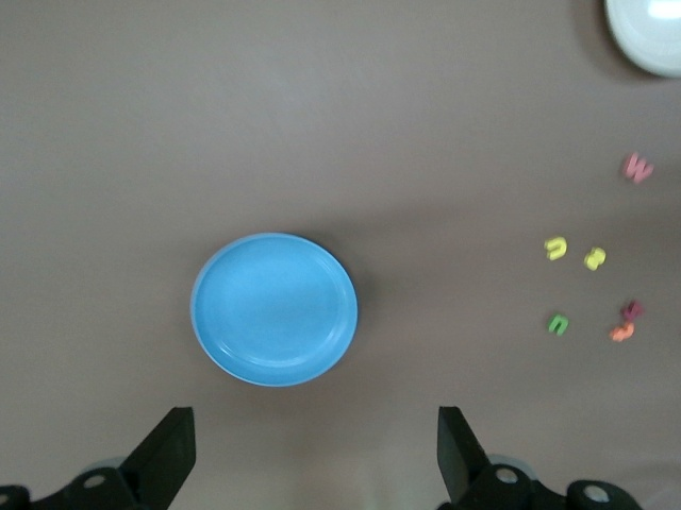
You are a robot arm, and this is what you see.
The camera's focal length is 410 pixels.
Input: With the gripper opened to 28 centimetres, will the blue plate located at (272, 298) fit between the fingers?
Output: yep
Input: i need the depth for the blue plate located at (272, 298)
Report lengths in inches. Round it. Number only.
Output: 20
